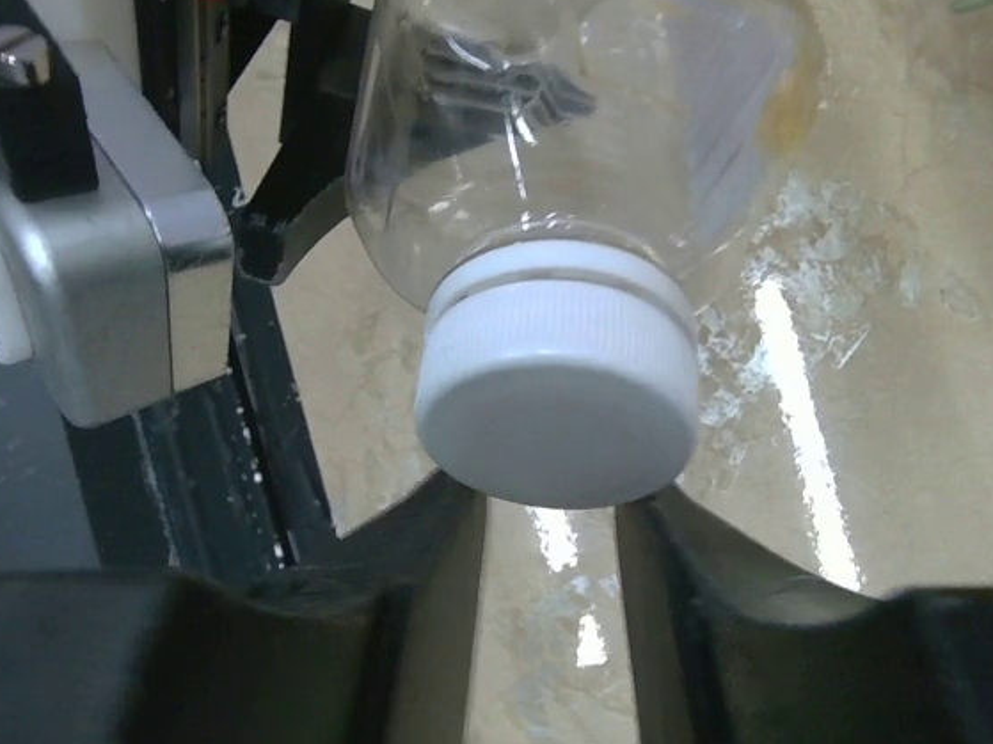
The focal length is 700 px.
Planning a pinch grasp on the white bottle cap: how wide is it (cm)? Digits only.
3.8
Please tell me the depth of the white bottle cap as seen from the camera. Measure in cm. Digits only.
9.2
